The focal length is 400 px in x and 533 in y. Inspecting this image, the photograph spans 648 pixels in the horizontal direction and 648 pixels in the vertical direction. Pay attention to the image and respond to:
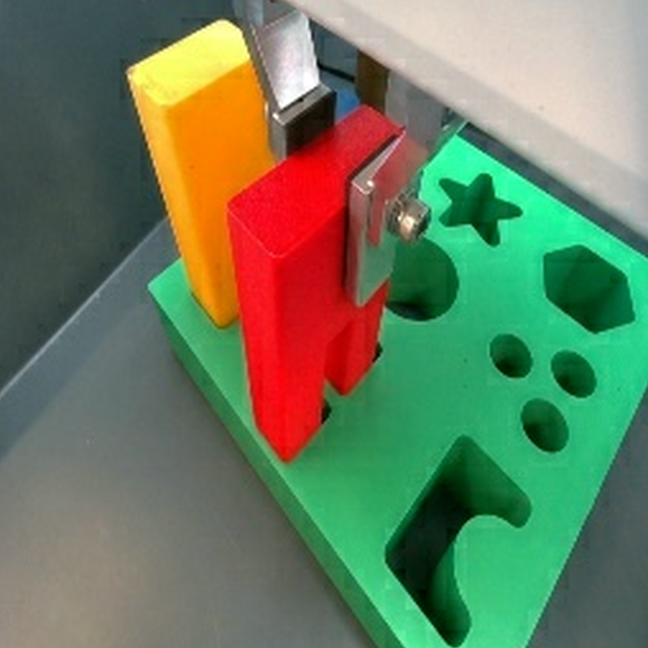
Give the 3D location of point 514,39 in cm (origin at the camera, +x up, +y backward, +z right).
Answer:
(3.4, -6.3, 3.0)

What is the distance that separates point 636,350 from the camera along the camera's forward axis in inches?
8.42

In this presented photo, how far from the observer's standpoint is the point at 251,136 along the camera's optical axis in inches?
6.92

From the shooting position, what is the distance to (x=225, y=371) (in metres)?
0.208

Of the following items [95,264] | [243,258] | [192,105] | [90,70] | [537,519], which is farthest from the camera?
[95,264]

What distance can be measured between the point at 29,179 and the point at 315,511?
237mm

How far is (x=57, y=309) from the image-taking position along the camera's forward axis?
275mm

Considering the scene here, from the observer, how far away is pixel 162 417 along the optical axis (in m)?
0.248

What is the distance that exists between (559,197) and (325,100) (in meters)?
0.300

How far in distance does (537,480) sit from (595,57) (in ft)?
0.523

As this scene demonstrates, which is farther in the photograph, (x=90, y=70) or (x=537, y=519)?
(x=90, y=70)

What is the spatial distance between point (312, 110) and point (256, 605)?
0.177m

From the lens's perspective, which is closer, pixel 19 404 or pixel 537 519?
pixel 537 519

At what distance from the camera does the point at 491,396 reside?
7.91 inches

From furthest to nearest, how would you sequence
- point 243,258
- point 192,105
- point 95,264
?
point 95,264, point 192,105, point 243,258

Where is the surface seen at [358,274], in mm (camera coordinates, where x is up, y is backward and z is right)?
(12, -133, 11)

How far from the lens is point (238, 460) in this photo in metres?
0.235

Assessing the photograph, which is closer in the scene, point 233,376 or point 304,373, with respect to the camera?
point 304,373

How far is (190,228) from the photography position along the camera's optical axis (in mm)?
179

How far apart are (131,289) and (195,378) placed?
0.303 feet

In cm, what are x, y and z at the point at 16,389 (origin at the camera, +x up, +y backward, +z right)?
(-3.2, -25.7, -20.4)

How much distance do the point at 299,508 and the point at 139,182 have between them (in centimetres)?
23.6

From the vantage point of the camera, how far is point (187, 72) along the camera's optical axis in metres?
0.153
